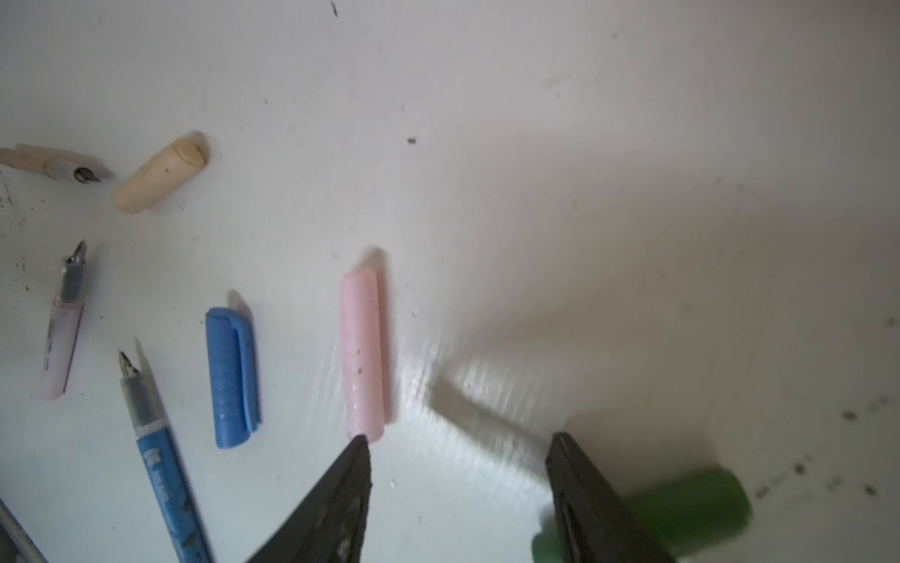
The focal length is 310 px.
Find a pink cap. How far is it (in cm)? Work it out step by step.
Position in the image: (363, 350)
Edge pixels: (342, 356), (382, 354)
Size in pixels = sqrt((382 - 342)^2 + (356 - 354)^2) = 40 px
Physical size: about 1.3 cm
Depth = focal length * physical size / size in pixels = 310 * 1.3 / 40 = 10.1 cm
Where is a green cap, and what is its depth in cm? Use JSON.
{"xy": [697, 503], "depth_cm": 8.1}
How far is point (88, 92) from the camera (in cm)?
17.0
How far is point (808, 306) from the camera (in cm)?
7.3
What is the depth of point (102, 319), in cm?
18.7
